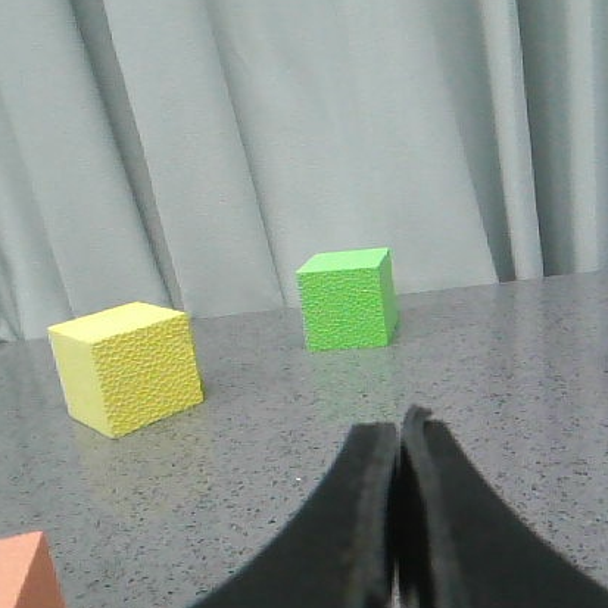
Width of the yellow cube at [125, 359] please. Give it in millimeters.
Approx. 83 mm
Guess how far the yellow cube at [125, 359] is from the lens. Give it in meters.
Approx. 0.418 m
